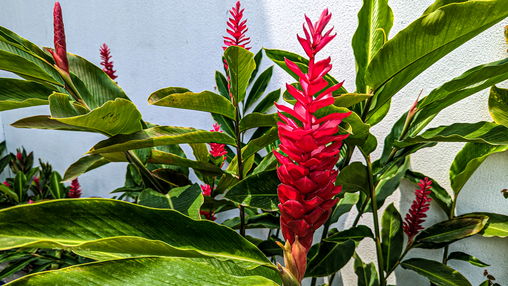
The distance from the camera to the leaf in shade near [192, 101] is 54.9 centimetres.
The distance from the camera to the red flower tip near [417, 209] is 73.5 centimetres.
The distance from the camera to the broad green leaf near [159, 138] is 52.9 centimetres.
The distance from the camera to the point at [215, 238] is 41.4 centimetres.
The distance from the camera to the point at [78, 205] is 36.9 centimetres.
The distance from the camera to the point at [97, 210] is 37.8 centimetres.
